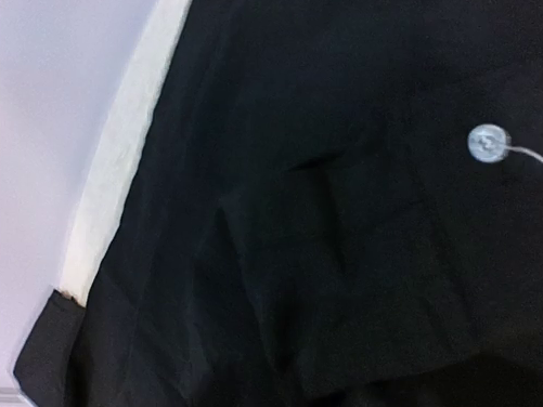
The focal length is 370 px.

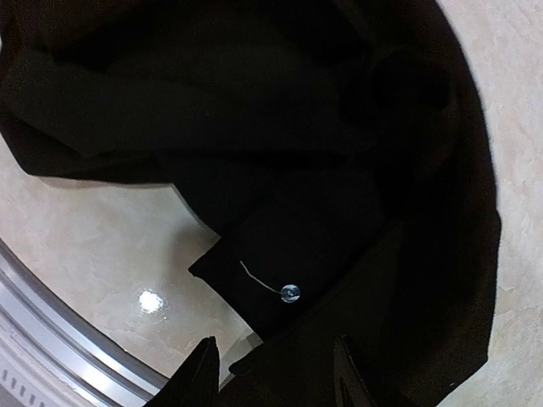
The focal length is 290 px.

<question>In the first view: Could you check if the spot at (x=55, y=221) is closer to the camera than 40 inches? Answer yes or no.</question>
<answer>Yes</answer>
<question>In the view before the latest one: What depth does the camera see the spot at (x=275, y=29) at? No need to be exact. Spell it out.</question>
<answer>Eight inches</answer>
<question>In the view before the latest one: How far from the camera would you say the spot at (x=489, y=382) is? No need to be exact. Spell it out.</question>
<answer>Four inches</answer>
